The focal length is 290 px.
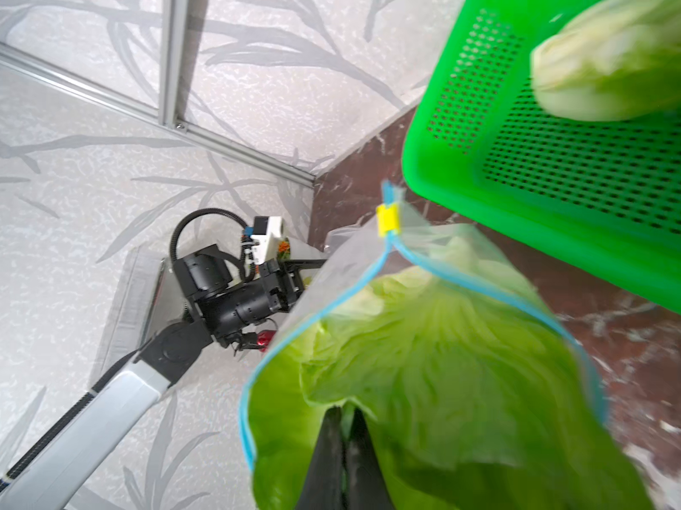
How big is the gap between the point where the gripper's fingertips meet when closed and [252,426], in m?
0.037

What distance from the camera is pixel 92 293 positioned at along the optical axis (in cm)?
60.6

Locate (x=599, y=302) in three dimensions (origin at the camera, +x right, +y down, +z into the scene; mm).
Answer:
(227, 39, 250)

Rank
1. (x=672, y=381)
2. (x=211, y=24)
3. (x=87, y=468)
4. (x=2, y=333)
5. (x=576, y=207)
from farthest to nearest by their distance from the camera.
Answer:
1. (x=2, y=333)
2. (x=211, y=24)
3. (x=87, y=468)
4. (x=576, y=207)
5. (x=672, y=381)

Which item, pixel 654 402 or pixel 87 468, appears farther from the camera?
pixel 87 468

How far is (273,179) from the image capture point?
848 millimetres

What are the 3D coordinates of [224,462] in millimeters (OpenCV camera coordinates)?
(-286, 476, 702)

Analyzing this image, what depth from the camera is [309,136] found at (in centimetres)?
70.8

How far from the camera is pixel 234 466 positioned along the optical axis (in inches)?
28.11

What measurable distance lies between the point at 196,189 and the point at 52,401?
0.498 metres

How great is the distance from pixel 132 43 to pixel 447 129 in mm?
570

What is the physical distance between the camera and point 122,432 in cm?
33.4

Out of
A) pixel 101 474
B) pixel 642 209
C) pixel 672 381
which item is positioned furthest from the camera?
pixel 101 474

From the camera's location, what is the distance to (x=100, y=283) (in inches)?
24.16

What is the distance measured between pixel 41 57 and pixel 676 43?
0.919 meters

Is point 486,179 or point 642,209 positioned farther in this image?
point 486,179

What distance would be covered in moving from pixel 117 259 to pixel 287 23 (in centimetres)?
56.7

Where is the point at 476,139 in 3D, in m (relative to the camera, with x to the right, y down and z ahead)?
(0.177, -0.140, 0.373)

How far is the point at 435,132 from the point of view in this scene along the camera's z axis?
36.0 centimetres

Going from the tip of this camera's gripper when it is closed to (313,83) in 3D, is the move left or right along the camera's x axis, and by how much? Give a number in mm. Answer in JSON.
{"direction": "left", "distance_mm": 53}

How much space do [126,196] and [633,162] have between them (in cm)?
84.7

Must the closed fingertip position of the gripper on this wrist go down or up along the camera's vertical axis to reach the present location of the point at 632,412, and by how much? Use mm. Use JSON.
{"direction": "down", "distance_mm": 62}

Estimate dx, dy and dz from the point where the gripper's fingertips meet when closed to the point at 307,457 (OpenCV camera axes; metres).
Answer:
(-0.013, 0.019, 0.011)

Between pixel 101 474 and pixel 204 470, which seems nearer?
pixel 101 474

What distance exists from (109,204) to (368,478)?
786 millimetres

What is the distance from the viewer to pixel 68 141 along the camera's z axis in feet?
2.001

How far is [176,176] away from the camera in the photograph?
2.337 feet
